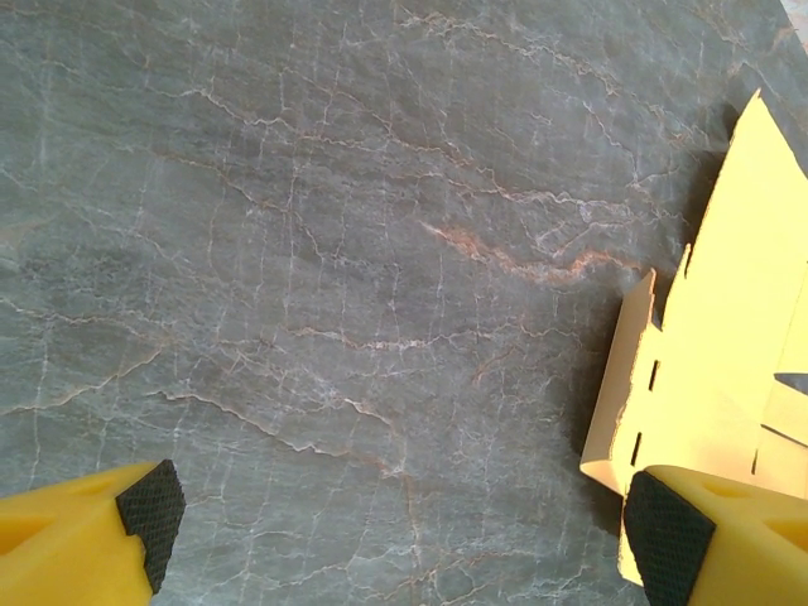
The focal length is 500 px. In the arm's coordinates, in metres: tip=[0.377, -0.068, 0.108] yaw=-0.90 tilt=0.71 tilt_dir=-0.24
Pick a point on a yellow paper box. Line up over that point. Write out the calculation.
Yellow paper box: pixel (726, 366)
Where the gripper would land: (254, 396)
Offset right in the picture ≈ 0.319 m
Offset up in the picture ≈ -0.022 m, ignoring height (the point only appears above the landing spot because of the viewpoint)
Picture right, in the arm's axes = (cos(yaw), sin(yaw)) = (cos(-0.90), sin(-0.90)) = (0.622, -0.783)
Picture up, in the arm's axes = (-sin(yaw), cos(yaw)) = (0.783, 0.622)
Move = offset right * picture right + offset up * picture up = 0.319 * (0.622, -0.783) + (-0.022) * (0.783, 0.622) = (0.181, -0.263) m
Target = tip + move = (0.377, -0.068) + (0.181, -0.263) = (0.558, -0.331) m
Length of the move = sqrt(0.181^2 + (-0.263)^2) = 0.319 m
Lined up before the move (within 0.02 m)? 0.319 >= 0.02, so no
